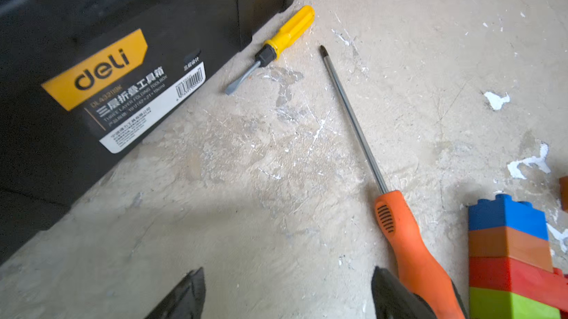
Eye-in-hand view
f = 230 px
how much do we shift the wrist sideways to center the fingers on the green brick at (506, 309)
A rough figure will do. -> Right by 13cm.
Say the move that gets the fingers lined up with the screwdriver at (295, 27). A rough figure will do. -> Right by 0cm / up by 9cm.
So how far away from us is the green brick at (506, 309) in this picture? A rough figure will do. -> Approximately 14cm.
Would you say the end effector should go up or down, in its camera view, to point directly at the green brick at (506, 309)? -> Down.
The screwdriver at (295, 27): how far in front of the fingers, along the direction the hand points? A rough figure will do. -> Approximately 19cm.
